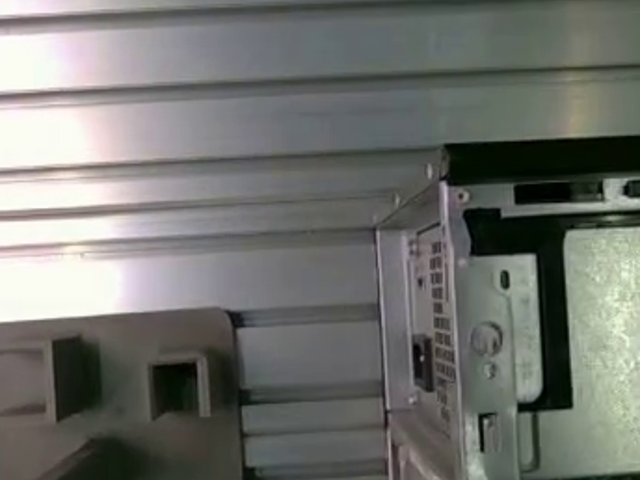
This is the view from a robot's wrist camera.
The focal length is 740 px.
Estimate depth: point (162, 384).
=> 34.0 centimetres.
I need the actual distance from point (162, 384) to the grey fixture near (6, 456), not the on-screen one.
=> 9.3 centimetres.
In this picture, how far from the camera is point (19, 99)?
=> 37.9 centimetres.
